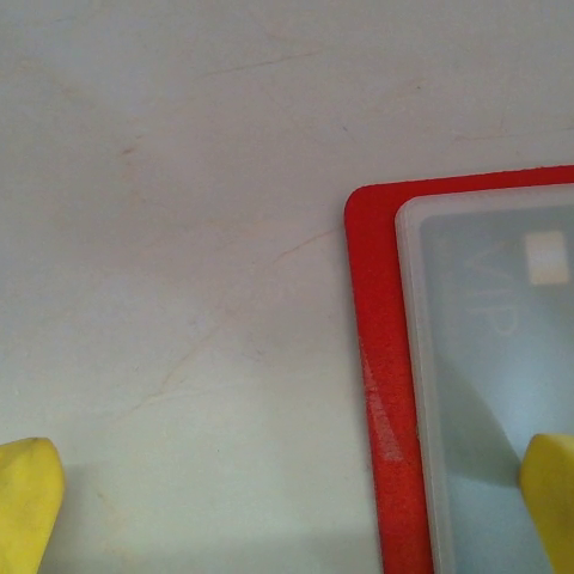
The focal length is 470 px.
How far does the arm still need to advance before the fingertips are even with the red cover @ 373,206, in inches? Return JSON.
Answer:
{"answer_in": 1.4}
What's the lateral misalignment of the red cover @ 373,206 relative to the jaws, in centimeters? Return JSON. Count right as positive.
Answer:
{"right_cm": 1.9}
